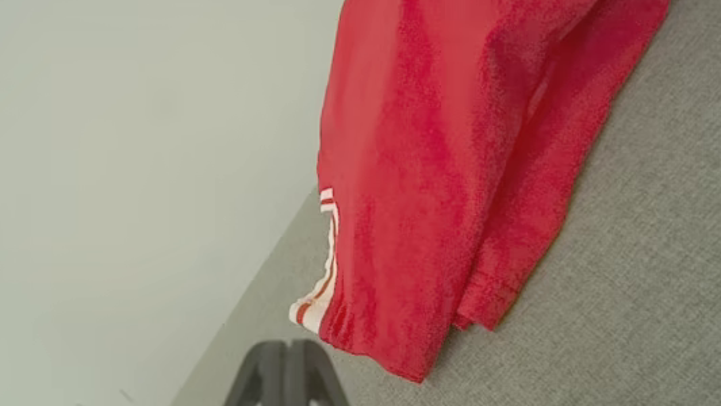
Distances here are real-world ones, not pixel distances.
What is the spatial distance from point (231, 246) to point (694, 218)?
49.7 centimetres

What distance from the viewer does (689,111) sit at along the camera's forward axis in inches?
8.30

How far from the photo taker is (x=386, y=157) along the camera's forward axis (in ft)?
0.763

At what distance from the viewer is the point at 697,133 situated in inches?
8.05

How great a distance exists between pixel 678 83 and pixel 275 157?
43.9 centimetres

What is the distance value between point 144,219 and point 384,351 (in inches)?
17.30

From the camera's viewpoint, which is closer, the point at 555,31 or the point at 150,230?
the point at 555,31

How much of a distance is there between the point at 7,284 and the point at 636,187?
566 mm

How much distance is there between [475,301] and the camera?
224 millimetres

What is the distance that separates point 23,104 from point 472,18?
1.515 ft

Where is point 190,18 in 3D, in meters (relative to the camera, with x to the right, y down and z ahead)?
(-0.143, -0.153, 0.568)

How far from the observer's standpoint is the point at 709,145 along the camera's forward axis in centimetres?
19.9

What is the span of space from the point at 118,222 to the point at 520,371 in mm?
476

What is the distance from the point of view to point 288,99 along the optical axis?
606mm

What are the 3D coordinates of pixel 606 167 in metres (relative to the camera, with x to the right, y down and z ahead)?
(0.081, -0.011, 0.228)

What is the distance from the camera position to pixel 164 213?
0.613 metres

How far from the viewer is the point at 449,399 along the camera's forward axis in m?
0.241

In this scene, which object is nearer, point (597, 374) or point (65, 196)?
point (597, 374)

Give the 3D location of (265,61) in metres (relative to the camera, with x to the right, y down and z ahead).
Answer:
(-0.083, -0.121, 0.593)

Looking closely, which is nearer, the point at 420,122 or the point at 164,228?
the point at 420,122

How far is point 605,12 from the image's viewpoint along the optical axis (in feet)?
0.764
